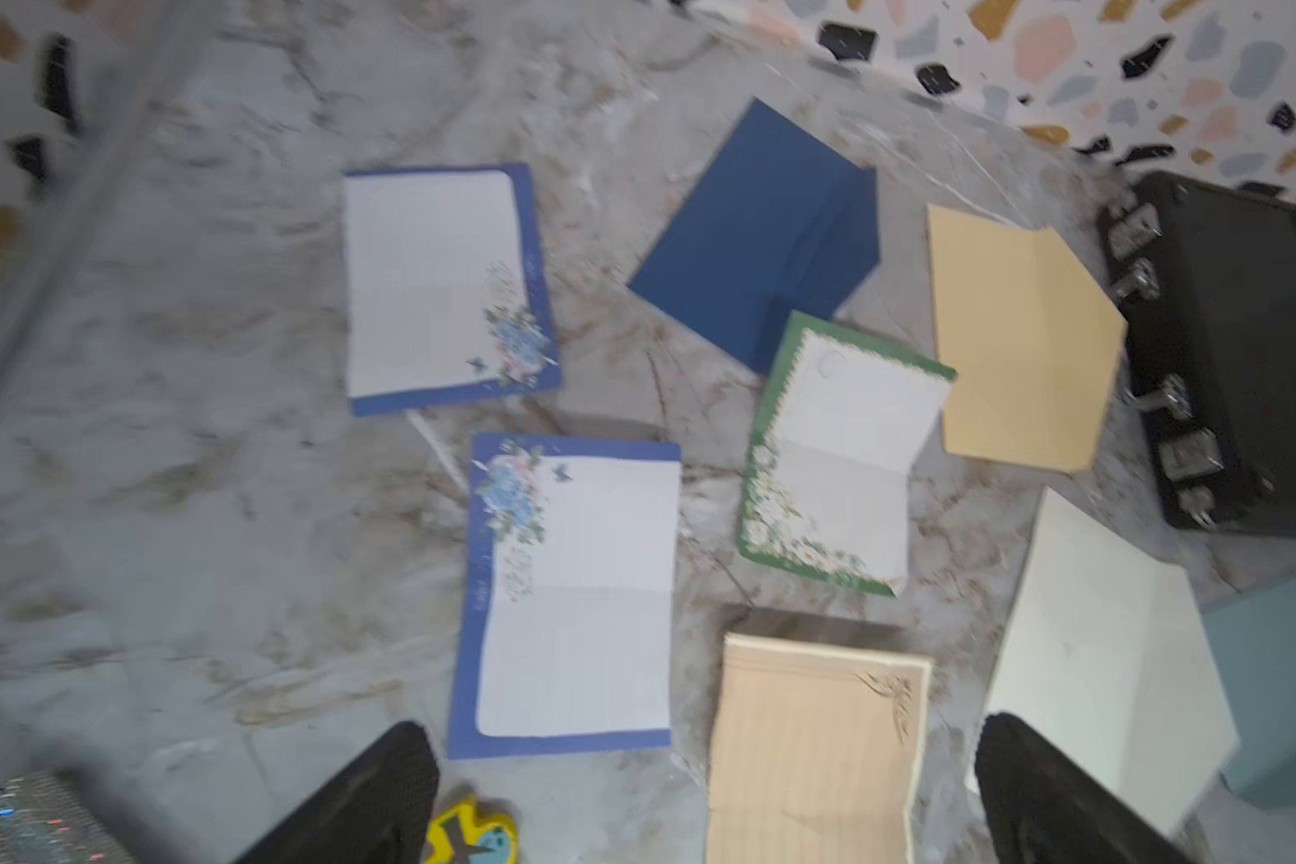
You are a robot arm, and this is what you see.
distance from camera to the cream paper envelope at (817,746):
0.341 m
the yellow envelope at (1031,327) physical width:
0.144 m
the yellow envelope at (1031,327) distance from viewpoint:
0.477 m
